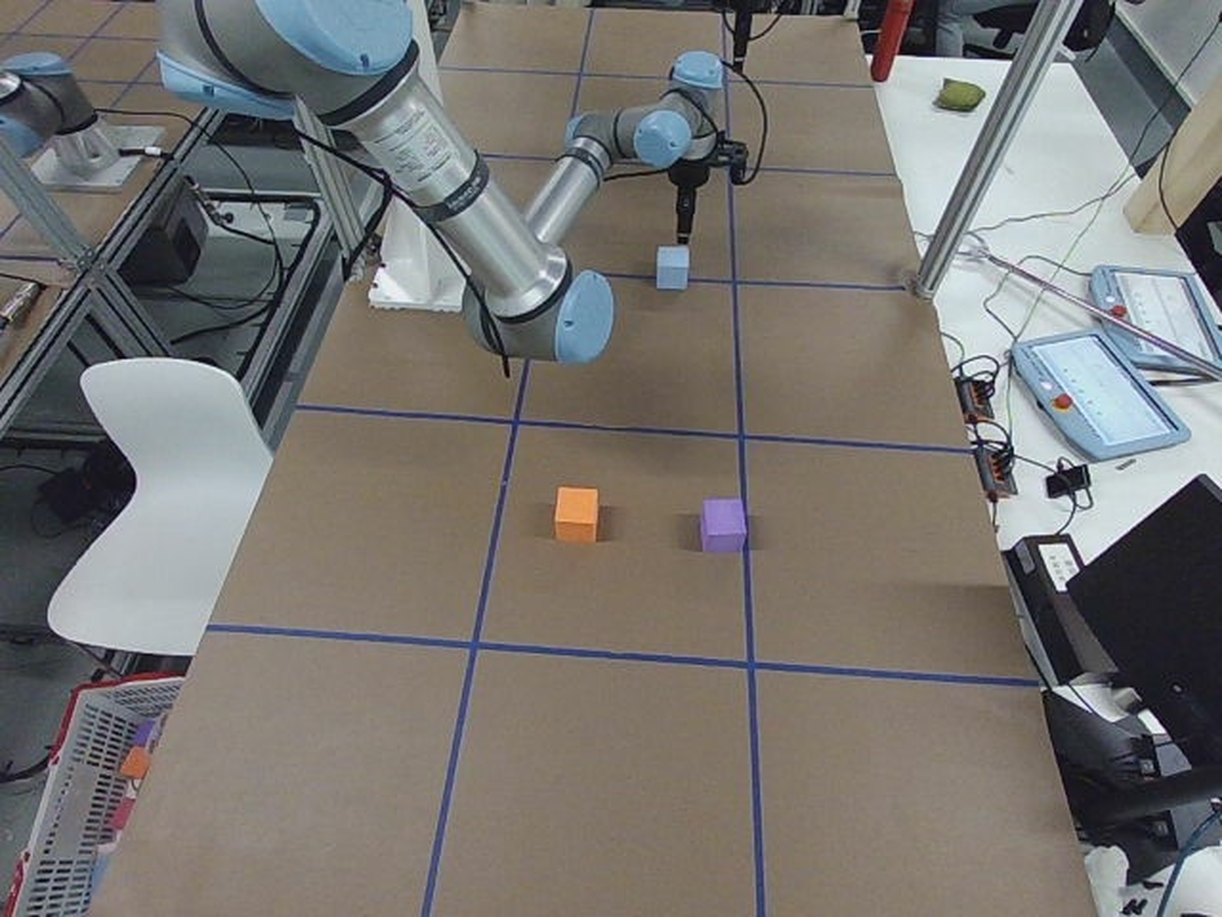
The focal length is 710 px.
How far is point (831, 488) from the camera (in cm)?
117.3
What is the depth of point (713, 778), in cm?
91.8
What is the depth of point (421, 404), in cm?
126.9
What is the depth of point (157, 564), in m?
1.519
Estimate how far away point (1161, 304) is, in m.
1.539
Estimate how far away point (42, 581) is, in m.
1.854
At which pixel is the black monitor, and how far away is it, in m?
(1152, 600), 0.873 m
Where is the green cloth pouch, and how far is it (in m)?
(955, 94), 2.018 m
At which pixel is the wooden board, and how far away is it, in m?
(1184, 172), 1.596 m
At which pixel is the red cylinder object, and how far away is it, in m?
(894, 27), 2.008 m
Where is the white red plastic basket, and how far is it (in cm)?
(109, 732), 166.2 cm
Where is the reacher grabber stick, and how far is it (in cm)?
(974, 245), 167.8 cm
